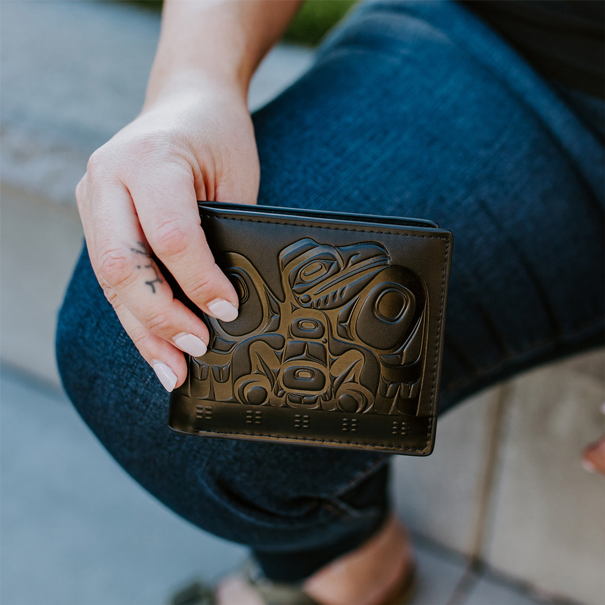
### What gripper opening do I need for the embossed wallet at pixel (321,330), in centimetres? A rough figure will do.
Approximately 11 cm.

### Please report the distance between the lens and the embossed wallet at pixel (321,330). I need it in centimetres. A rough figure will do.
About 36 cm from the camera.

